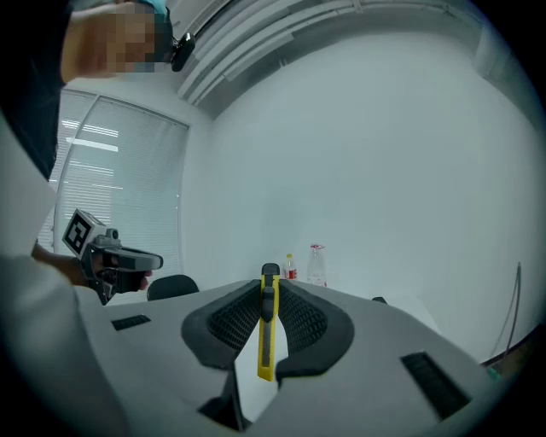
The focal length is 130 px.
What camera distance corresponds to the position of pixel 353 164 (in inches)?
21.98

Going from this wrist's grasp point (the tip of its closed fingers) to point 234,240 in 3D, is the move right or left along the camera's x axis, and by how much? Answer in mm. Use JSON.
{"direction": "left", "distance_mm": 301}

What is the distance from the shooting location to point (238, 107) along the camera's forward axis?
115.4cm

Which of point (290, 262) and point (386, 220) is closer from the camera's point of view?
point (386, 220)

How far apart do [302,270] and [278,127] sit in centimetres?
96.3

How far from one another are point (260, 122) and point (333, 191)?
83.7cm

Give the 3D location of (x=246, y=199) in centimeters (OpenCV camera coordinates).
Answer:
(-20.3, -12.7, 94.1)

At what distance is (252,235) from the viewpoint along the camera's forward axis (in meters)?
0.886

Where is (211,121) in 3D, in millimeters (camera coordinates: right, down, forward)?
(-864, -1317, 1451)

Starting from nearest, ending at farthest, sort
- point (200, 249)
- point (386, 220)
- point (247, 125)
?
point (386, 220) → point (247, 125) → point (200, 249)

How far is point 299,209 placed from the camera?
71.0 centimetres

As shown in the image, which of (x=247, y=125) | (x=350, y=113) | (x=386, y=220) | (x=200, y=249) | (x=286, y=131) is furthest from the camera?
(x=200, y=249)

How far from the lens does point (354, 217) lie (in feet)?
1.804

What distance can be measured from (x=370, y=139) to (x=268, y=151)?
2.107 feet

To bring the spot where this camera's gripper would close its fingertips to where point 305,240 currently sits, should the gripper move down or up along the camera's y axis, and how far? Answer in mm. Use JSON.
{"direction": "down", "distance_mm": 76}

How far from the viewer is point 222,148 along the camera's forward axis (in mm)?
1204

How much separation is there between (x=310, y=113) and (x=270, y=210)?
0.695m

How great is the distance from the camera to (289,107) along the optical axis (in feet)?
2.579

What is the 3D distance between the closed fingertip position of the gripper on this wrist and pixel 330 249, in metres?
0.585

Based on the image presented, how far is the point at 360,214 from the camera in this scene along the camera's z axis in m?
0.535

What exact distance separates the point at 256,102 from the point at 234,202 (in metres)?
0.992

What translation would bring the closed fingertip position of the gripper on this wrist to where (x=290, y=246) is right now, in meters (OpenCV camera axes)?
(0.105, 0.118, 0.619)

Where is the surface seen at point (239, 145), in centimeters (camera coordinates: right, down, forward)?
(-30.5, -63.5, 105.0)

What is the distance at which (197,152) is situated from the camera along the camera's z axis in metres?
1.298

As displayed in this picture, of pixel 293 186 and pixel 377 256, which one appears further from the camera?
pixel 293 186

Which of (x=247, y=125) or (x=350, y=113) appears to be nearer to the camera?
(x=350, y=113)

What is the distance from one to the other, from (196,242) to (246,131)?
1177 millimetres
